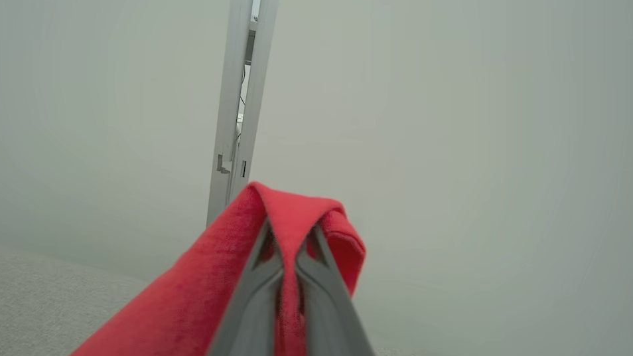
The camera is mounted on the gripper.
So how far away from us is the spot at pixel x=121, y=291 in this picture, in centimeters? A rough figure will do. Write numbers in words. forty centimetres
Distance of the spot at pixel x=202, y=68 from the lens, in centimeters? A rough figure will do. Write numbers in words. sixty-one centimetres
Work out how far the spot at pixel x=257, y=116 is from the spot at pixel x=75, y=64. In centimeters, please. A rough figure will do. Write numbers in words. thirty-nine centimetres
